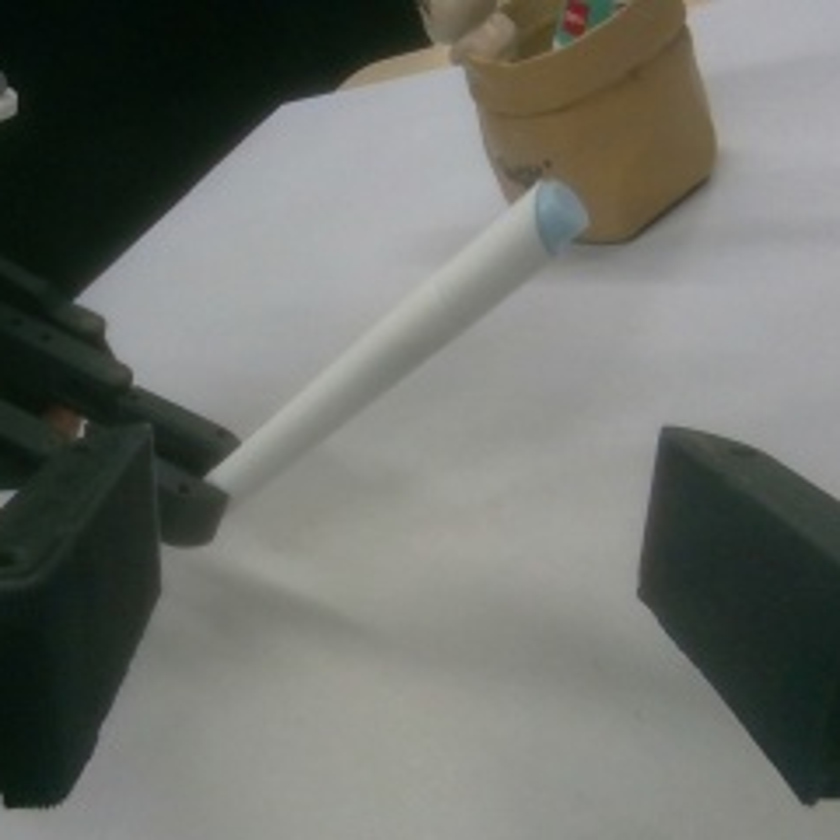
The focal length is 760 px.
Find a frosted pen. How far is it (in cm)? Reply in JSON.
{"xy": [547, 218], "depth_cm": 13.2}
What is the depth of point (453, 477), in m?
0.24
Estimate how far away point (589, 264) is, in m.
0.28
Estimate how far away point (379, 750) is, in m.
0.19
